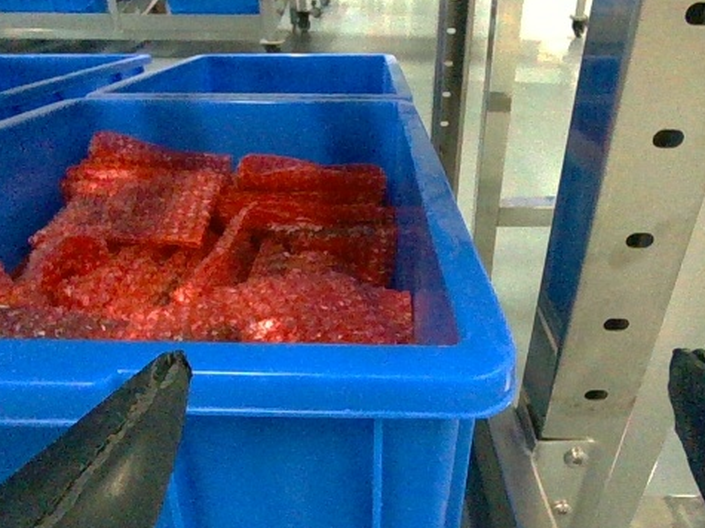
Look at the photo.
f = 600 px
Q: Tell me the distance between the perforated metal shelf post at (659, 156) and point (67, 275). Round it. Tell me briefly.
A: About 14 in.
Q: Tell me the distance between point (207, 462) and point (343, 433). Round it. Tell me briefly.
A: About 2 in.
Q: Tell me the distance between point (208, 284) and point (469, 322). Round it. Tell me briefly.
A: About 9 in.
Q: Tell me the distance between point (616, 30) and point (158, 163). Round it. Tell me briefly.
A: About 18 in.
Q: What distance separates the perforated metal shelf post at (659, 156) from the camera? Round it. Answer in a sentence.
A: That's 10 in.
